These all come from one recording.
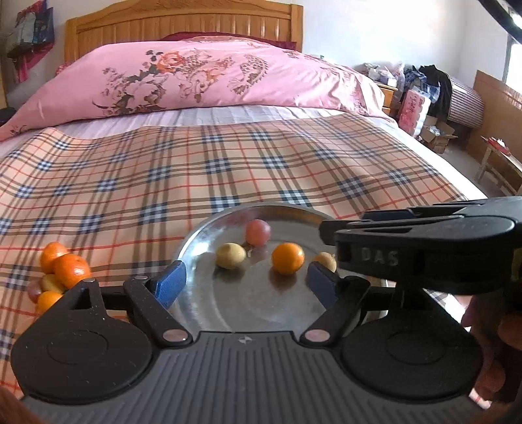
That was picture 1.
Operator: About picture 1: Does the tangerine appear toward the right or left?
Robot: left
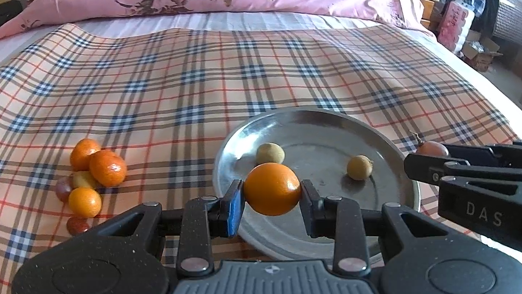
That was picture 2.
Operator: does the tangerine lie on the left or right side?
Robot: left
